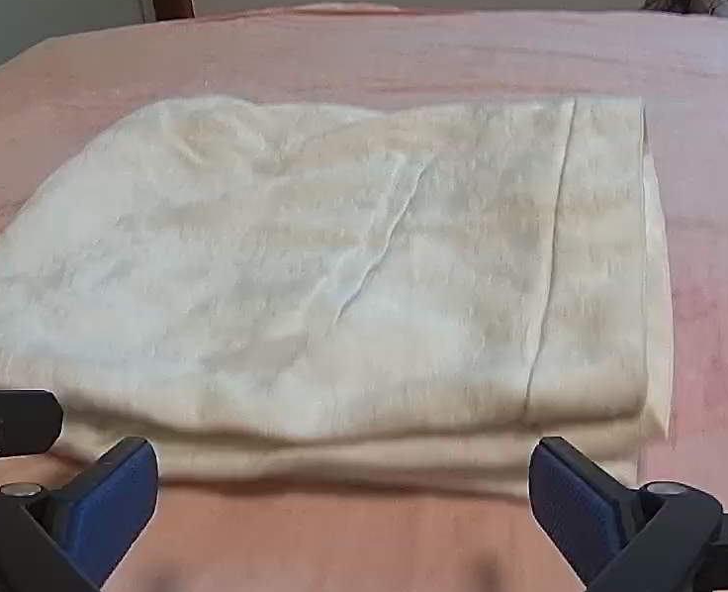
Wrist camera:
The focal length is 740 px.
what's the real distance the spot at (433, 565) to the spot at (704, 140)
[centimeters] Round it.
approx 33 centimeters
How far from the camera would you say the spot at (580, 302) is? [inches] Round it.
8 inches.
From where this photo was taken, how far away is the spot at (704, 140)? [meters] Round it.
The camera is 0.40 meters from the spot at (704, 140).
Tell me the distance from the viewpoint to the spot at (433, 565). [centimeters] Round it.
The depth is 19 centimeters.
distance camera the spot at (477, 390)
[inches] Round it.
8 inches from the camera.
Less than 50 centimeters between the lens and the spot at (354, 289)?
yep
